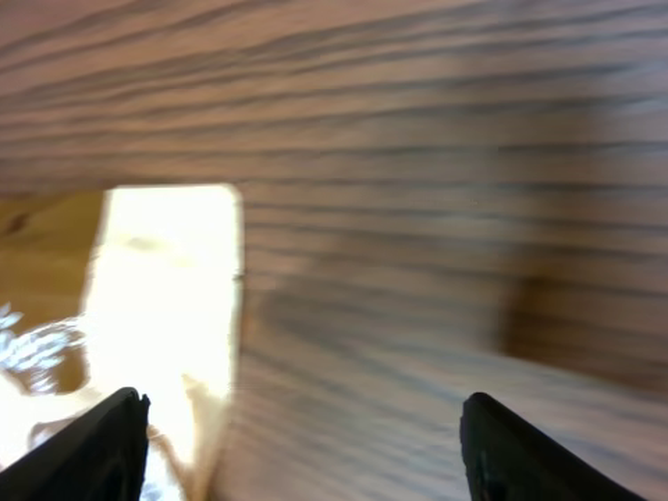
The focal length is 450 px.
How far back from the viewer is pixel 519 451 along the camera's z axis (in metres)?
0.069

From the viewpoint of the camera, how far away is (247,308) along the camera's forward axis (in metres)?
0.140

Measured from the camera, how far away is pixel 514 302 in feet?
0.358

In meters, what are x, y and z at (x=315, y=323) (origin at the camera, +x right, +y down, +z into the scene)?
(-0.006, 0.021, 0.132)

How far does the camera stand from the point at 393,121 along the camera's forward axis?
0.112 meters

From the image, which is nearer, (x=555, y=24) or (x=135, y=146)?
(x=555, y=24)

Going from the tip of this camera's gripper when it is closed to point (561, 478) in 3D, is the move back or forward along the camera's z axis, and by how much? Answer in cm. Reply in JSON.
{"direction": "back", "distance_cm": 3.3}

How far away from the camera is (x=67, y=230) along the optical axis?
0.141 m

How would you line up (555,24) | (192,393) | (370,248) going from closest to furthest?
(555,24) < (370,248) < (192,393)

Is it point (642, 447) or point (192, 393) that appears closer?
point (642, 447)

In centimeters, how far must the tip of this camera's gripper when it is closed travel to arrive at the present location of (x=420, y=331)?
3.9

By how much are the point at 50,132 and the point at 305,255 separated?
0.110 metres

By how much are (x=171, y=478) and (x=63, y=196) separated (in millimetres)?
100

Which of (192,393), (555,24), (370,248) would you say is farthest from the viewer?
(192,393)

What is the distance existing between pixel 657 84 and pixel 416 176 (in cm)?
5.0

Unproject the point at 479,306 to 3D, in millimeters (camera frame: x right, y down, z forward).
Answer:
(36, 14, 113)

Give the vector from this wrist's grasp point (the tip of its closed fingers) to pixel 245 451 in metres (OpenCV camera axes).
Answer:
(-0.026, 0.034, 0.058)

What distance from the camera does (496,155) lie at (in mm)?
104

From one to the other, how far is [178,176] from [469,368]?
0.335ft

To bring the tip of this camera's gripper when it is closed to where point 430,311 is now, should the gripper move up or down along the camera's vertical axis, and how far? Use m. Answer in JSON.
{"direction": "up", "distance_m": 0.019}

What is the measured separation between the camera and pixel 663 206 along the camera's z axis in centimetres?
9.4

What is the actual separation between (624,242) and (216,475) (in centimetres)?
14.7

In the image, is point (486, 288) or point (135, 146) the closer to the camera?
point (486, 288)

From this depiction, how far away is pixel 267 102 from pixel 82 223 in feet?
0.236

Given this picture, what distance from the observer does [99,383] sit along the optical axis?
135 millimetres

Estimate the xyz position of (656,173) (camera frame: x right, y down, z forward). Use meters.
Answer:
(0.065, -0.016, 0.093)

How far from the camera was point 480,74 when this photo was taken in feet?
0.335
